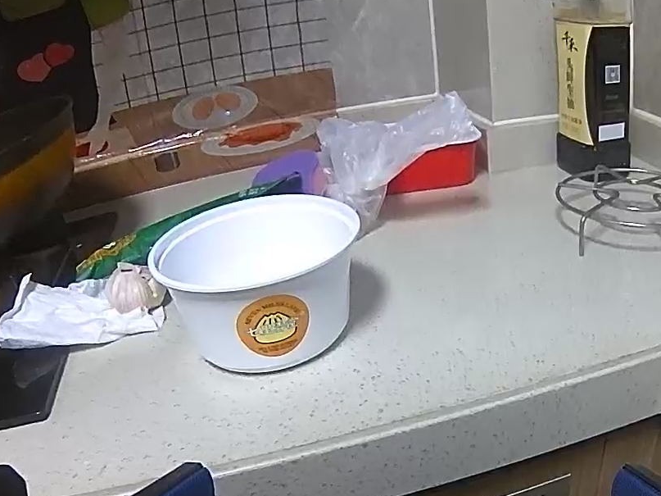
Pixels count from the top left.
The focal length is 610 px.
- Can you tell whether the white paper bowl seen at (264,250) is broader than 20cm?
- no
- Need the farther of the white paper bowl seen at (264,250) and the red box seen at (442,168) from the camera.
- the red box
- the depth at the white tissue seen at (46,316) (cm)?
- 43.9cm
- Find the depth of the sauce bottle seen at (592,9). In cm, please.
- 57.7cm
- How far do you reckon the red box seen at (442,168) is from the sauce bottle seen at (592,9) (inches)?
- 9.8in
